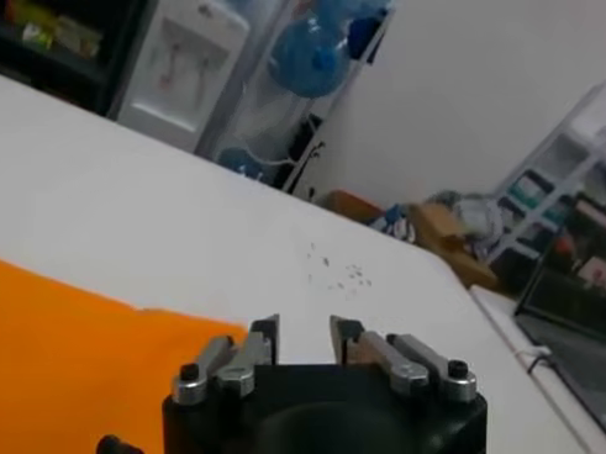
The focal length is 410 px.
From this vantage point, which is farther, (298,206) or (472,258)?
(472,258)

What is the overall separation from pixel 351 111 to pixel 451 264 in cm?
93.9

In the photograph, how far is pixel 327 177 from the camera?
7.221ft

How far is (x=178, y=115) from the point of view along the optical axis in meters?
1.502

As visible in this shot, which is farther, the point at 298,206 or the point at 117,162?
the point at 298,206

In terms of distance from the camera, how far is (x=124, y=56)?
1.382 metres

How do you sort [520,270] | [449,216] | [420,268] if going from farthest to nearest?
[520,270], [449,216], [420,268]

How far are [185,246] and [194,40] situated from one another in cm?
116.9

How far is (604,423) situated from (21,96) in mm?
875

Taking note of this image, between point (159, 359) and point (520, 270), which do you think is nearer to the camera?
point (159, 359)

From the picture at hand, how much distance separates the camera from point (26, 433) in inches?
8.23

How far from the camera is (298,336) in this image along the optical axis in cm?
39.6

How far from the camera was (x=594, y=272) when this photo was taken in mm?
786

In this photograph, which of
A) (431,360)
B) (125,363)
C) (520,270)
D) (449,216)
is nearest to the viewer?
(431,360)

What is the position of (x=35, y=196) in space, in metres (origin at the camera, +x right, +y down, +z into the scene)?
(-0.237, -0.027, 0.349)

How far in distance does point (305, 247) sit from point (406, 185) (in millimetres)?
1911

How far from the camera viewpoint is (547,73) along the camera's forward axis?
2.110 m

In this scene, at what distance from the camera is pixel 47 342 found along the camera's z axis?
0.253 metres

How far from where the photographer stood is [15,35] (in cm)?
131.7

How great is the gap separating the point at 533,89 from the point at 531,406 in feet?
6.829

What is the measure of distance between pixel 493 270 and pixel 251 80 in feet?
5.750

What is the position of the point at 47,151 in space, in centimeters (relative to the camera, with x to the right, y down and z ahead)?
(-26.2, -7.8, 40.6)

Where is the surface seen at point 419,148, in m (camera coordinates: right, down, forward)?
(0.628, -0.424, 2.219)
